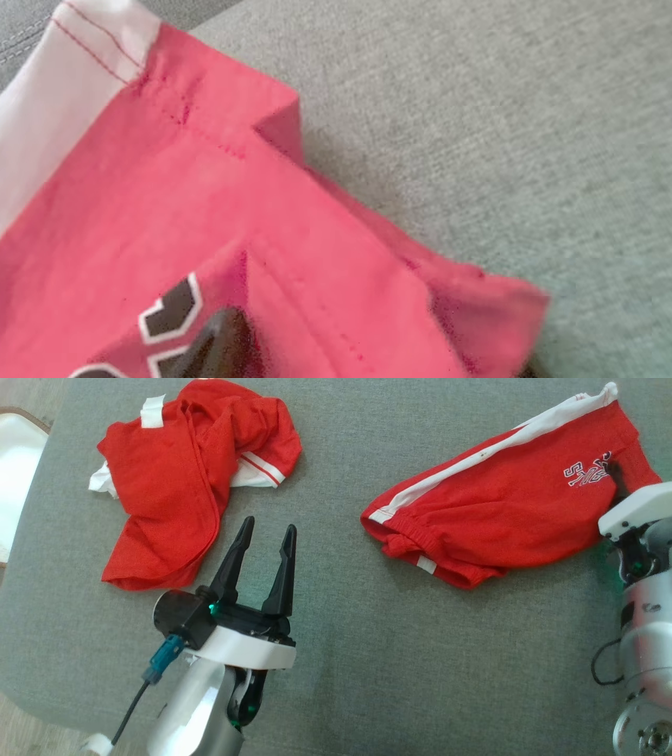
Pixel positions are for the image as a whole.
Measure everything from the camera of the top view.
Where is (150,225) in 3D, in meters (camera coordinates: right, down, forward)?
(-0.040, 0.008, 0.127)

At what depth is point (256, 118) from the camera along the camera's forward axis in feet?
0.415

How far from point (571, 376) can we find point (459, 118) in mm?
57

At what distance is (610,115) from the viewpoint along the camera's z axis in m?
0.107

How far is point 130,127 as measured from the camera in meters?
0.138

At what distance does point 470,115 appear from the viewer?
0.396ft

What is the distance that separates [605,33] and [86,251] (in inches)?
4.63

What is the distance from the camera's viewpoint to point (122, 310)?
119 millimetres

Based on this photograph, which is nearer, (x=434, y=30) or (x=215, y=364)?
(x=215, y=364)

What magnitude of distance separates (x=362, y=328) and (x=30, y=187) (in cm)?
9.1

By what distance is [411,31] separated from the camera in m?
0.145

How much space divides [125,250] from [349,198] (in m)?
0.051

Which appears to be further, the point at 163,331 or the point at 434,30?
the point at 434,30

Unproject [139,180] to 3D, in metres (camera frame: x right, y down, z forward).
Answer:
(-0.044, -0.002, 0.134)

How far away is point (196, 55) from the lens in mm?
139

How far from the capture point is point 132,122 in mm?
139

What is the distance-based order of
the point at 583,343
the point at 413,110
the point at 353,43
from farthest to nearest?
the point at 353,43, the point at 413,110, the point at 583,343

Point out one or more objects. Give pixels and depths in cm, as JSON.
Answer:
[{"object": "shorts", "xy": [63, 277], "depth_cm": 13.0}]
